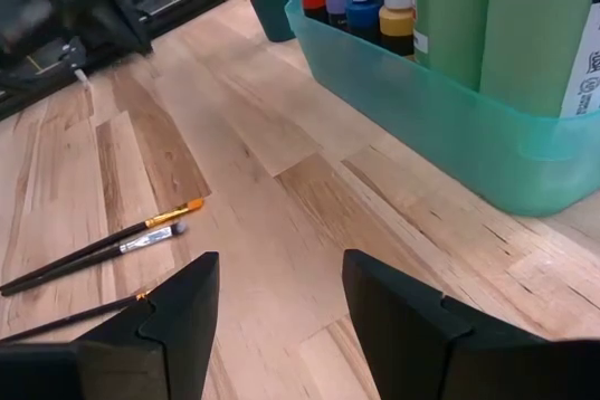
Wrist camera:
How far must the fingertips go to be at the dark-handled paintbrush @ [172, 230], in inches? Format: JSON
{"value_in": 6.5}
fingertips to the long dark handle @ [137, 228], forward component along the tool axis only, in inches? Format: JSON
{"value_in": 6.1}
how far left or right do the fingers have to go to be in line with the long dark handle @ [137, 228]
(in inches) Format: JSON Positive means right.
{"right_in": -3.9}
